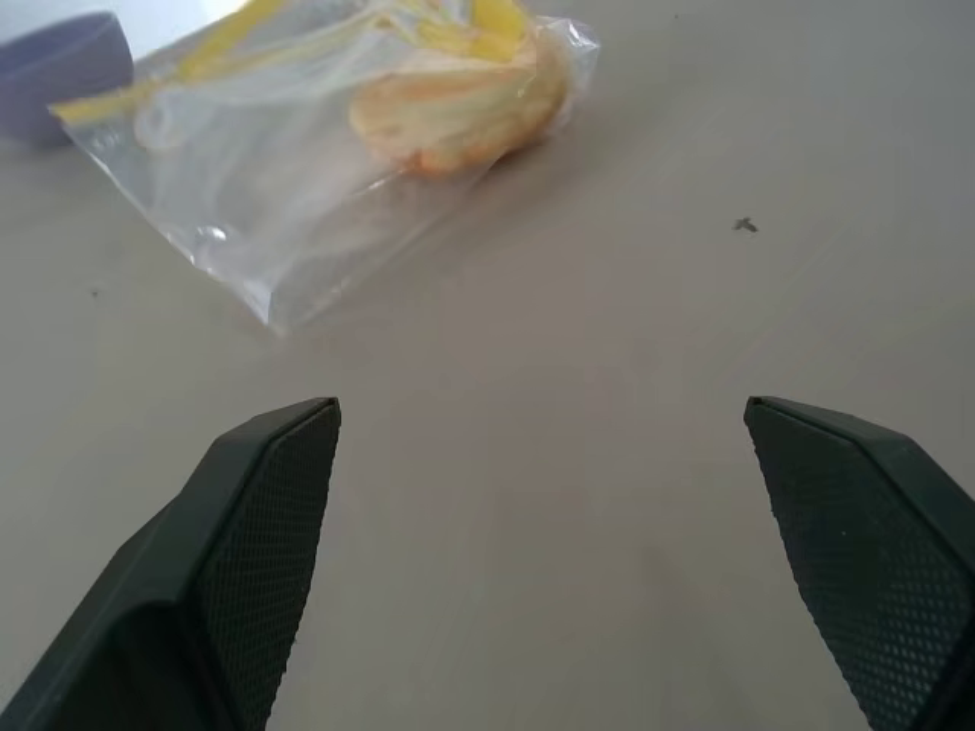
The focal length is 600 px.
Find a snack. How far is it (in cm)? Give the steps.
Location: (437, 122)
Opposite edges: (357, 131), (568, 85)
Size in pixels = √((568 − 357)² + (131 − 85)²) = 216 px
Physical size ≈ 8.6 cm
Distance from the camera = focal length × physical size ÷ size in pixels = 600 × 8.6 ÷ 216 = 23.9 cm
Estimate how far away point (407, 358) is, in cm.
19.4
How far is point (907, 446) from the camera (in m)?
0.073
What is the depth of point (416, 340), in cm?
19.8
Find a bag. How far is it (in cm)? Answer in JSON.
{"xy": [340, 140], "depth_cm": 23.8}
